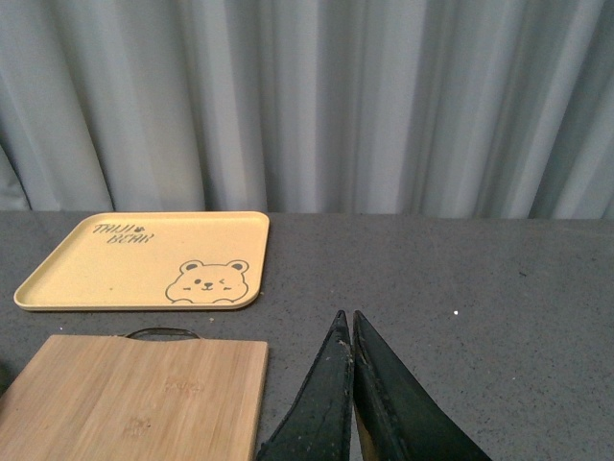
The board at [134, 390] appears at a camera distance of 35.2 cm.
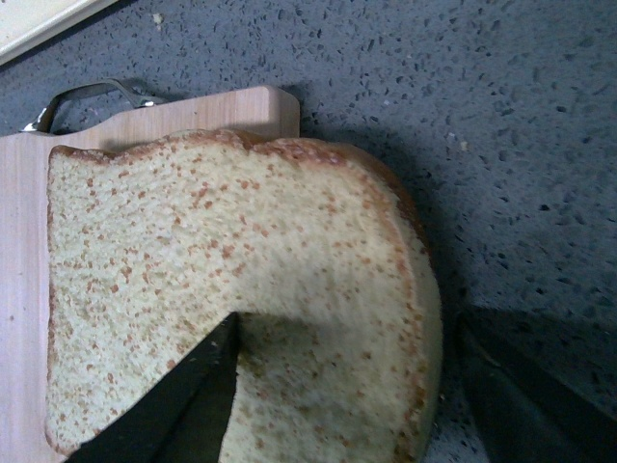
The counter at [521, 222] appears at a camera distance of 9.1 cm.
